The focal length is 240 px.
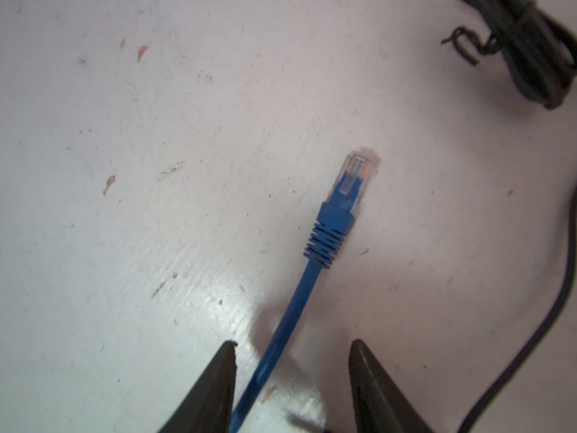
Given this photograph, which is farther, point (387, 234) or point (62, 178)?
point (62, 178)

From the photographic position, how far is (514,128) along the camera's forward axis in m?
0.09

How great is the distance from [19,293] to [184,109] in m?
0.13

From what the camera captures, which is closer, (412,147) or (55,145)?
(412,147)

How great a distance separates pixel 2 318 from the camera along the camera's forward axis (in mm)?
133

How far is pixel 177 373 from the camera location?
115 mm

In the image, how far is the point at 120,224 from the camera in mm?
121

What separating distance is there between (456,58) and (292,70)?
0.07 m

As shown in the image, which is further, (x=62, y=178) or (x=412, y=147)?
(x=62, y=178)

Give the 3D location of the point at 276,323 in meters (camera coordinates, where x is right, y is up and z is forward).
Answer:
(-0.006, -0.045, 0.108)

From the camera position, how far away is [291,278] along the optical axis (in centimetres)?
10.7

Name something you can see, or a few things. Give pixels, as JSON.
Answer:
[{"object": "thin blue network cable", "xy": [298, 302]}]

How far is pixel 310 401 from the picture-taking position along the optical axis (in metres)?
0.11

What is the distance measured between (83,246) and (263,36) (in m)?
0.13

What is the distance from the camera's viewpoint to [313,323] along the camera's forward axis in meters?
0.11

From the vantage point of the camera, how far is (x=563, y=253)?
3.55 inches

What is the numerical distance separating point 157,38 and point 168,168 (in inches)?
2.40

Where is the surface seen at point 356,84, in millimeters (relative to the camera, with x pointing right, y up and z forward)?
(29, 52, 103)
